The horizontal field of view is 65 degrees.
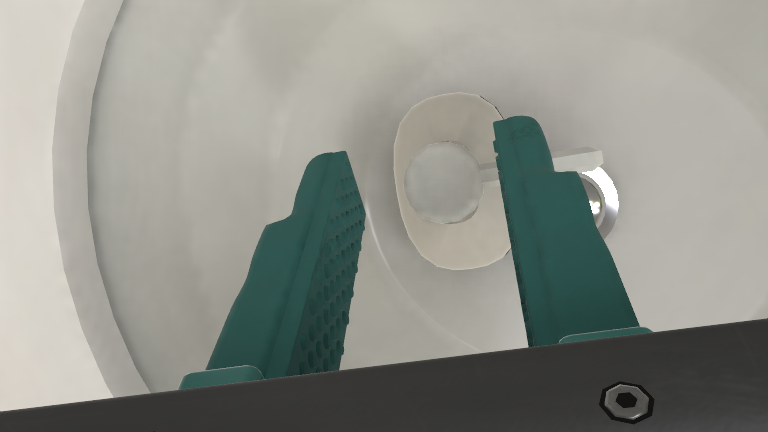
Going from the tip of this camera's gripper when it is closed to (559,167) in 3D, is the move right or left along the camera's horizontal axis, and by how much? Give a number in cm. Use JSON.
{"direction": "right", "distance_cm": 3.9}

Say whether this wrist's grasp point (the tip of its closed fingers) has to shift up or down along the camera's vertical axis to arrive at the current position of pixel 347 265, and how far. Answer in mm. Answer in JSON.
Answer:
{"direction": "down", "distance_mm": 23}

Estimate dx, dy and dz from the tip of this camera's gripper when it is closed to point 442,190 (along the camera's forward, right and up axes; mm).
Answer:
(22, 6, -4)

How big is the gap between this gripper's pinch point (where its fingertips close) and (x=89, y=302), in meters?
0.166

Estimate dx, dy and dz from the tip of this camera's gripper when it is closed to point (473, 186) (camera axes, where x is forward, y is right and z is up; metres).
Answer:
(0.020, 0.015, -0.003)

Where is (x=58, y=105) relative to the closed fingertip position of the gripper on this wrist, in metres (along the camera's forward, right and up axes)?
(0.083, -0.137, 0.031)

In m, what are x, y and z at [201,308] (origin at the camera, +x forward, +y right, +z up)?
(0.295, -0.089, -0.045)

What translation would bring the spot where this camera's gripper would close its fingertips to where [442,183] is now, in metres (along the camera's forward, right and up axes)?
(0.022, 0.006, -0.002)

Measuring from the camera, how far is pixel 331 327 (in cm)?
11.4

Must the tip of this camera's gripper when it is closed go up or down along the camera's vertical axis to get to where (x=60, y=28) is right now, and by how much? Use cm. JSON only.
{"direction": "up", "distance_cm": 6.0}

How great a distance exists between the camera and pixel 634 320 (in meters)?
0.081

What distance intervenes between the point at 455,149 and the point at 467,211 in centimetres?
1.8

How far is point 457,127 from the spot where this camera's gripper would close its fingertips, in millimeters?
73

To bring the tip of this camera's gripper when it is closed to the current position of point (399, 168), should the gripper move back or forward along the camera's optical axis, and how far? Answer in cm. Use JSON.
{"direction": "forward", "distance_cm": 8.4}

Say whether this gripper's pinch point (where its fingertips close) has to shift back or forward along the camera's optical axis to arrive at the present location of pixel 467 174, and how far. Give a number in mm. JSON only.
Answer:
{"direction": "forward", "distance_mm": 20}

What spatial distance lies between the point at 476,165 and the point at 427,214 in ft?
0.065

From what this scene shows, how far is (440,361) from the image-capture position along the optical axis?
0.218 ft

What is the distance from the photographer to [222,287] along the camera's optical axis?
0.999ft

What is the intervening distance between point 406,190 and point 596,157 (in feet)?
0.177

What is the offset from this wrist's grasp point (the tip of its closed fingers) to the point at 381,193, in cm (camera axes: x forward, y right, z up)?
(18.8, -1.2, 0.1)
